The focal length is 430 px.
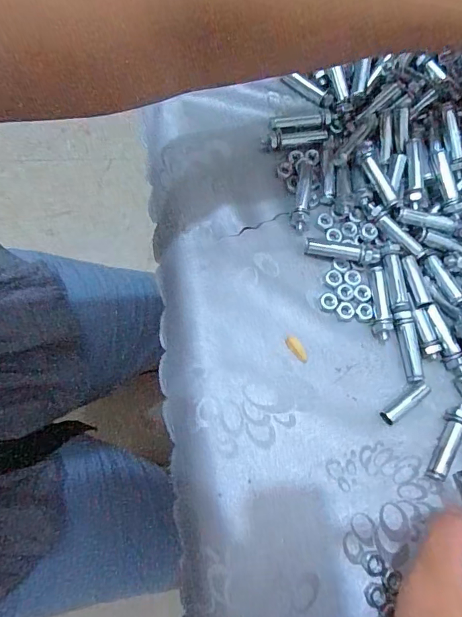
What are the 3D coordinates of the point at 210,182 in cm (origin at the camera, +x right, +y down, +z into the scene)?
(-1.6, -10.1, 34.1)

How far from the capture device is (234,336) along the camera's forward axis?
12.24 inches

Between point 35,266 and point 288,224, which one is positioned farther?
point 35,266

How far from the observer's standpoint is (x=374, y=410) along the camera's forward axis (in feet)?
1.000

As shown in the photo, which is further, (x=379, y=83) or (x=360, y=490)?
(x=379, y=83)

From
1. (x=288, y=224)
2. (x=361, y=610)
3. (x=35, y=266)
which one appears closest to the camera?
(x=361, y=610)

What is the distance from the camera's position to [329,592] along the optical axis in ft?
0.885

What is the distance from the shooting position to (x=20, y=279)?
462 millimetres

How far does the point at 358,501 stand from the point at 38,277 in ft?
1.277

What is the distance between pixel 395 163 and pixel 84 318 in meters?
0.364

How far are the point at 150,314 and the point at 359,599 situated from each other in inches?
15.38

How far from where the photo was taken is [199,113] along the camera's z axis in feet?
1.155

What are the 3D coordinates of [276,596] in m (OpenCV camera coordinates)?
(0.029, 0.180, 0.267)

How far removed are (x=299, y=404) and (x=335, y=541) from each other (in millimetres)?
89

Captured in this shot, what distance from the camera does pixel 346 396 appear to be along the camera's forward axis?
0.306 metres

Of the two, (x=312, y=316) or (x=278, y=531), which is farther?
(x=312, y=316)

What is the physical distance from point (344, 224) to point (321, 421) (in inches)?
5.96

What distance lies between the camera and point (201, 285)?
32.2 cm

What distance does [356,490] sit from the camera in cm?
29.0

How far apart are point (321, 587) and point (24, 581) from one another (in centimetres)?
29.8

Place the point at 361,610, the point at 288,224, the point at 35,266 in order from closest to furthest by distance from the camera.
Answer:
1. the point at 361,610
2. the point at 288,224
3. the point at 35,266

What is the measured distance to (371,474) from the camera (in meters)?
0.294

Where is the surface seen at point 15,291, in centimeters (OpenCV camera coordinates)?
(-23.0, -1.8, 45.5)
